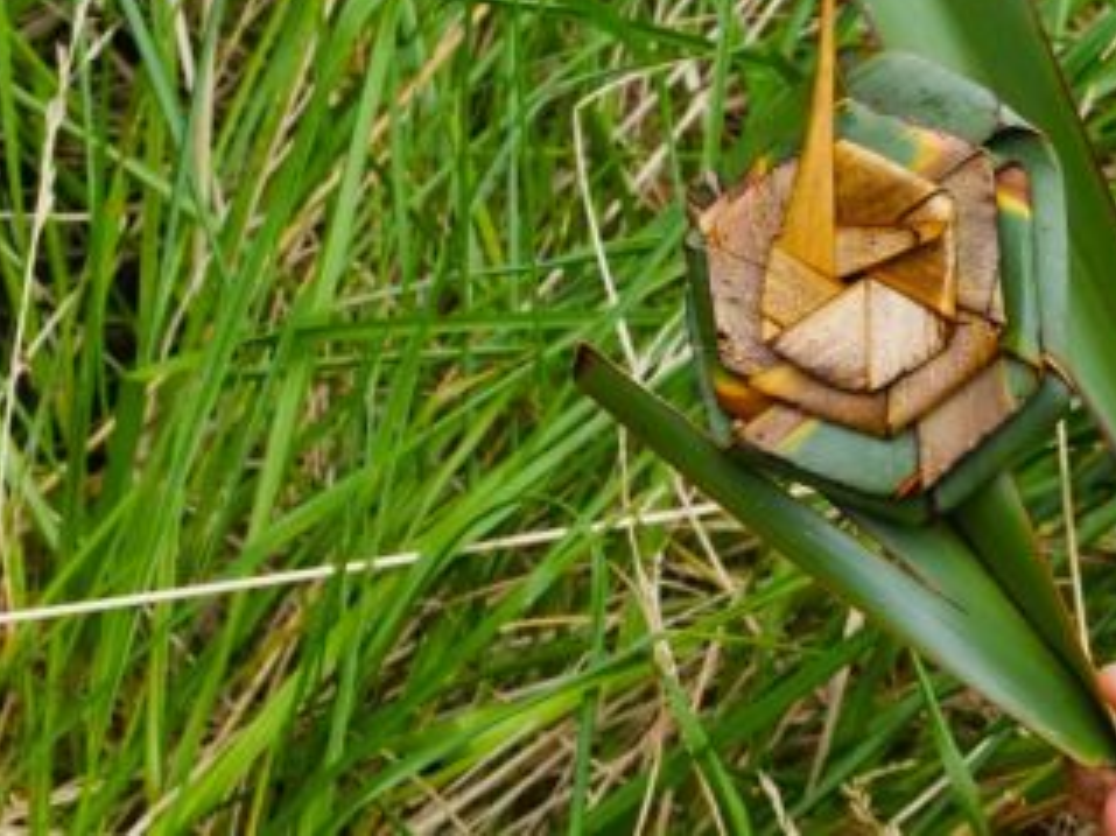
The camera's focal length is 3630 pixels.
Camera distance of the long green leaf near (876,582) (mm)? About 792 millimetres.
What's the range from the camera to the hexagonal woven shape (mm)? I'd say 780 millimetres.
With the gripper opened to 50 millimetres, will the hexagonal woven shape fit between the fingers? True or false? False.
